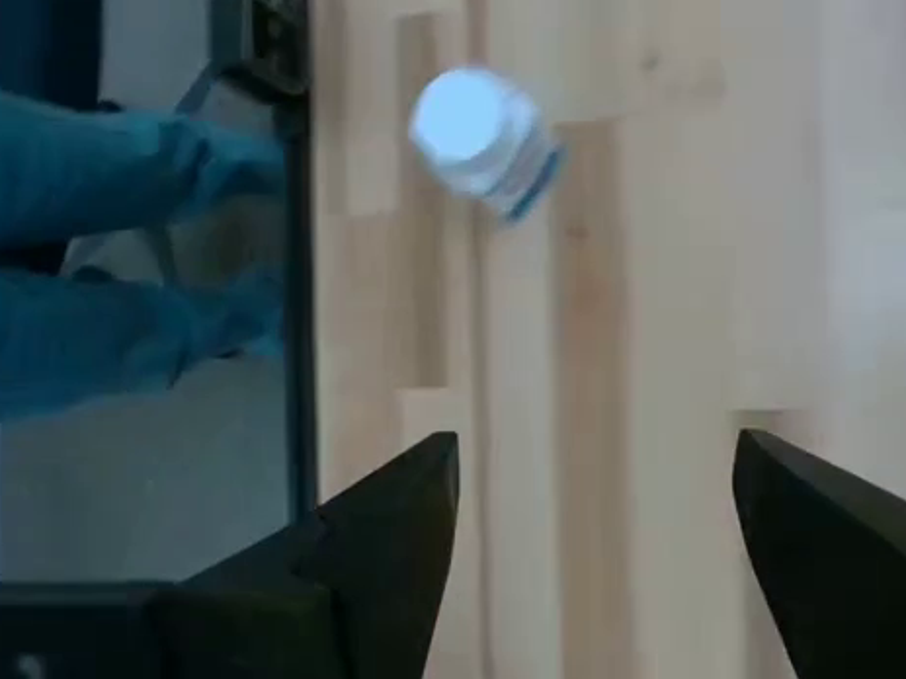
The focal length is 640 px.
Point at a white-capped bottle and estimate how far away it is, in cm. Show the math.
Location: (479, 131)
Endpoints: (447, 186), (523, 92)
Size in the image = √((523 - 447)² + (186 - 92)²) = 121 px
Physical size ≈ 5.3 cm
Distance = focal length × physical size / size in the image = 640 × 5.3 / 121 = 28.0 cm
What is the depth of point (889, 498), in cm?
8.0
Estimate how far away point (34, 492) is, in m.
1.447
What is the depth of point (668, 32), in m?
0.321
